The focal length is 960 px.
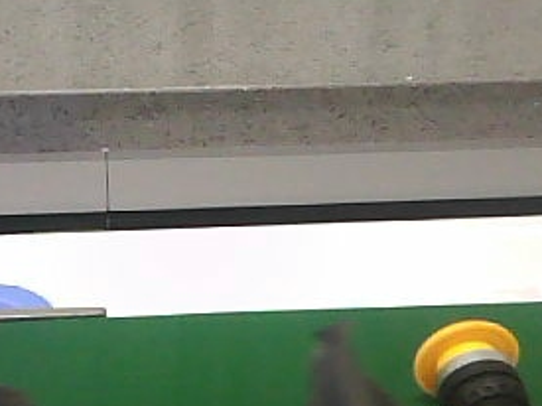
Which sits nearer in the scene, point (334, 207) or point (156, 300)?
point (156, 300)

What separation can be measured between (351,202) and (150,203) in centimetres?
12.4

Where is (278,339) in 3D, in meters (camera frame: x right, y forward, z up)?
(0.003, 0.401, -0.057)

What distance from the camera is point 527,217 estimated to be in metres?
0.62

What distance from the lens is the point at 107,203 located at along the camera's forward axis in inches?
23.09

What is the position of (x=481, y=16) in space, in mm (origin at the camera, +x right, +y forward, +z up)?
(138, 661, 123)

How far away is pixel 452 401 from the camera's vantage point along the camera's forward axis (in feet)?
1.19

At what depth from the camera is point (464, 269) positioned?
57.4 cm

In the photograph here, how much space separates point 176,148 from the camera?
22.26 inches

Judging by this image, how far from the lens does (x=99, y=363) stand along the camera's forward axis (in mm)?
382

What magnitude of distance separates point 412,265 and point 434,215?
0.183 ft

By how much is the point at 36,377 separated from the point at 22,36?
29.7 centimetres

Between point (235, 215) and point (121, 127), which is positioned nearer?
point (121, 127)

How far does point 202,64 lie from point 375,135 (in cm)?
11.1

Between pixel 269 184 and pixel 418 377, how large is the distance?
23.3 centimetres

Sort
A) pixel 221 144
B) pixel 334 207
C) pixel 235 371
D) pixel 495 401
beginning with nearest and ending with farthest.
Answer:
1. pixel 495 401
2. pixel 235 371
3. pixel 221 144
4. pixel 334 207

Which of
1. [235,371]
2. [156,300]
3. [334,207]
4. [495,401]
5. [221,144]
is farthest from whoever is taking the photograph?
[334,207]

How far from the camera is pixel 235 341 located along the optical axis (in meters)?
0.40

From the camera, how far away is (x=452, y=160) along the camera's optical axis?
23.31 inches

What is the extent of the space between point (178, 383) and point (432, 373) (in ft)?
0.32

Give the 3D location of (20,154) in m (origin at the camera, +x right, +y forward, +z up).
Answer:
(-0.146, 0.555, 0.028)

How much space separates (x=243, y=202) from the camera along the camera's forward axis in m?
0.60

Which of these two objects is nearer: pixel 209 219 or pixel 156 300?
pixel 156 300
